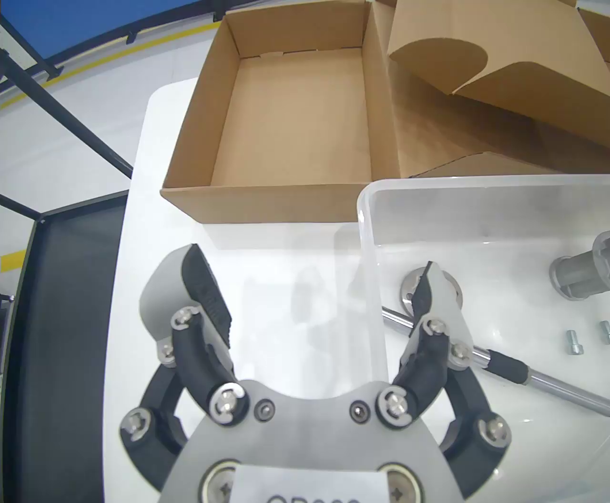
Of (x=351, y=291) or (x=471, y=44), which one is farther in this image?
(x=351, y=291)

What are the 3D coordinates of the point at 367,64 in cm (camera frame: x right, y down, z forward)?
(9.4, -26.2, 30.3)

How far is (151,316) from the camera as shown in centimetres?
8.6

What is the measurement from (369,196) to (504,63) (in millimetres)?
135

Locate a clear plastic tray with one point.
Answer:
(369, 199)

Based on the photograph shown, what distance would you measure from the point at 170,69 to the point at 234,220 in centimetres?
178.2

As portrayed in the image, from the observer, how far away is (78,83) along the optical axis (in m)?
1.57

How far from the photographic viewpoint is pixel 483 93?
0.564ft

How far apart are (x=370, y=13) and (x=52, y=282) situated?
866 mm

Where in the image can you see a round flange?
(407, 290)

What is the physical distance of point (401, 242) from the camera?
0.24 meters

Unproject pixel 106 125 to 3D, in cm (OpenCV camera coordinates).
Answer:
(-120.9, -79.7, 134.0)

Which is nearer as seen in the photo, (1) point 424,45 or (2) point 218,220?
(1) point 424,45

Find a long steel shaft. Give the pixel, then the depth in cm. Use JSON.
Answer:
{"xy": [538, 374], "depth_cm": 18.5}

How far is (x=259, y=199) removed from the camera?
221 mm

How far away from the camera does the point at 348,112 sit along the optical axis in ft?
1.00

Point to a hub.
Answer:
(578, 273)

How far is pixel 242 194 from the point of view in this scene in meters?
0.21

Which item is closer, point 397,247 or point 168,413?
point 168,413

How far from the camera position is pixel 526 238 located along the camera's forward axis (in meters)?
0.23

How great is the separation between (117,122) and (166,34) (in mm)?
819
